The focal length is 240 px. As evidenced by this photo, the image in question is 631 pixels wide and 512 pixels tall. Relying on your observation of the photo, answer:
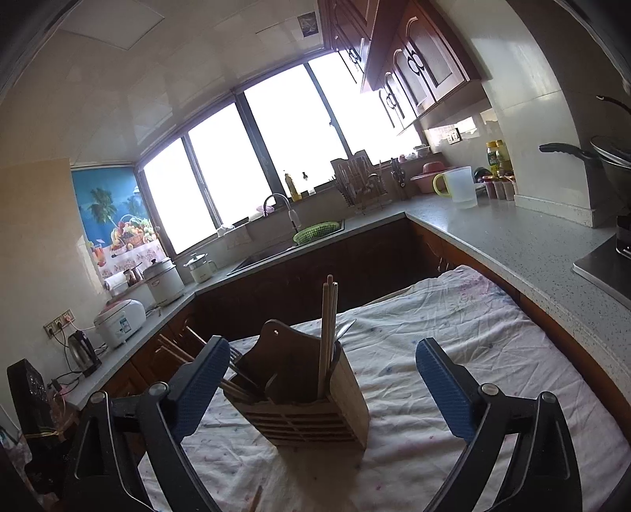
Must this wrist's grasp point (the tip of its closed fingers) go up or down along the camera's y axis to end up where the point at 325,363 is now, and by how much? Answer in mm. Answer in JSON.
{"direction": "down", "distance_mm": 44}

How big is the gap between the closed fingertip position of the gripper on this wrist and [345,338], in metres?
0.343

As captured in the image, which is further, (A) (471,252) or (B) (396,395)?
(A) (471,252)

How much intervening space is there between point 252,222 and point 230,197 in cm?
47.6

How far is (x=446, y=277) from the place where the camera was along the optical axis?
49.3cm

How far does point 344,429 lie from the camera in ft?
0.694

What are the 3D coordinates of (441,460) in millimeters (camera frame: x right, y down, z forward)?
(125, 196, 168)

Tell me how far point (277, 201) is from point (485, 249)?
1.811 metres

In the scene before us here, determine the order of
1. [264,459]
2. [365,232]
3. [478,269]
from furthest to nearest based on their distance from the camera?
1. [365,232]
2. [478,269]
3. [264,459]

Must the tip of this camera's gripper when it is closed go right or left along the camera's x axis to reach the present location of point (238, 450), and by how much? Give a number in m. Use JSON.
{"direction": "left", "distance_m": 0.122}

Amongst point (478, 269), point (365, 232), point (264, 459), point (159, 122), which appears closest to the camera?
point (264, 459)

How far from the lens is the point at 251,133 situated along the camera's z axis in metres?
1.958

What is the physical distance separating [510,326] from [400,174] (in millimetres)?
1328

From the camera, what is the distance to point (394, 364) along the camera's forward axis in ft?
1.100

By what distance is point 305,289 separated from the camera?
1388 millimetres

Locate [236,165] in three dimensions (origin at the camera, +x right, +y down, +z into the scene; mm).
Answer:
(-800, -999, 2070)

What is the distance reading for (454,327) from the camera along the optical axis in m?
0.347

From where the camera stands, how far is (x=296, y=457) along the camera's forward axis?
0.240 m

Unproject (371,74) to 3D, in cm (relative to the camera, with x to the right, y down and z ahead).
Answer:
(37.4, -144.4, 133.6)

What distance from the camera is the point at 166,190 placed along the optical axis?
6.845 ft

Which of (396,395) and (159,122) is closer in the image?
(396,395)

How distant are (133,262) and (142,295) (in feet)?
1.358

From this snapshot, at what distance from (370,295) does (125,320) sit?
140.5 cm

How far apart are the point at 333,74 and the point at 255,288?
2.075 m

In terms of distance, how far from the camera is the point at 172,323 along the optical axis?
1.183 m

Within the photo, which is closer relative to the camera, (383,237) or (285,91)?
(383,237)

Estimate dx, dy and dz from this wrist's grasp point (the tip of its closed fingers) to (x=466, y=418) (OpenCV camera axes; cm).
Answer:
(4.9, 1.5, -6.9)
